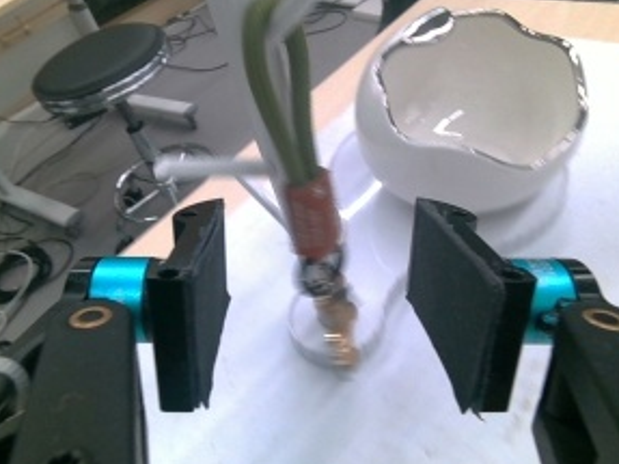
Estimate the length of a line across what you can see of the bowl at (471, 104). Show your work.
Actual size ≈ 12.5 cm
Edges: (360, 90), (583, 128)
Size in pixels = √((583 - 360)² + (128 - 90)²) = 226 px
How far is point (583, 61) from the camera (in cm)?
41.3
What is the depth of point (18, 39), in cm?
154.2
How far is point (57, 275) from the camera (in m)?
1.348
